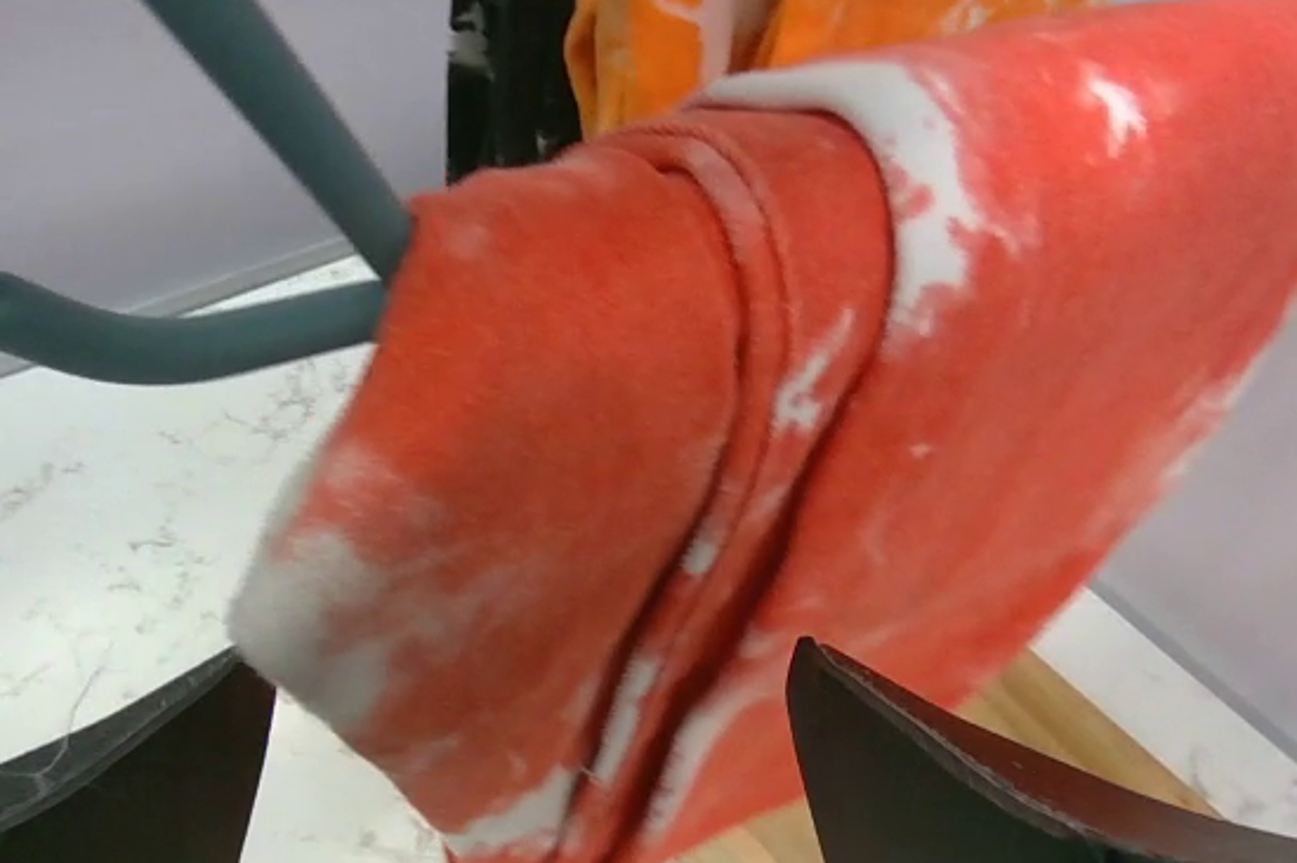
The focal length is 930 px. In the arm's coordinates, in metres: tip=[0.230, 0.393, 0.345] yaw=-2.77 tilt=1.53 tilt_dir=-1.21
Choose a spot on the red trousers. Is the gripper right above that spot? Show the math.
Red trousers: pixel (734, 373)
Where the gripper would land: (526, 666)
Offset right in the image ≈ 0.017 m
Offset up in the image ≈ 0.010 m
Image right, in the arm's axes = (cos(yaw), sin(yaw)) = (cos(-2.77), sin(-2.77)) = (-0.932, -0.363)
Image up, in the arm's axes = (-sin(yaw), cos(yaw)) = (0.363, -0.932)
Move = offset right × image right + offset up × image up = 0.017 × (-0.932, -0.363) + 0.010 × (0.363, -0.932) = (-0.012, -0.015) m
Target = tip + move = (0.230, 0.393) + (-0.012, -0.015) = (0.218, 0.378) m
Distance to move = √((-0.012)² + (-0.015)²) = 0.019 m
Lined up (within 0.02 m)? 0.019 < 0.02, so yes
